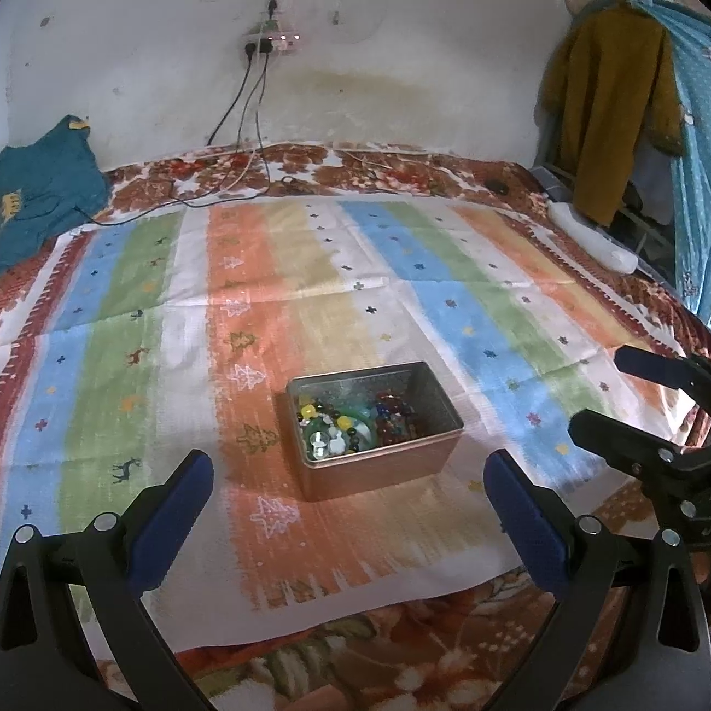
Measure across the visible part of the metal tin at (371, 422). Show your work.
True span: about 11.3 cm
Endpoints: (362, 369), (383, 487)
Span in the image = sqrt((383 - 362)^2 + (487 - 369)^2) = 120 px
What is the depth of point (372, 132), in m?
1.001
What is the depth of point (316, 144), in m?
0.968
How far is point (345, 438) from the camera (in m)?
0.326
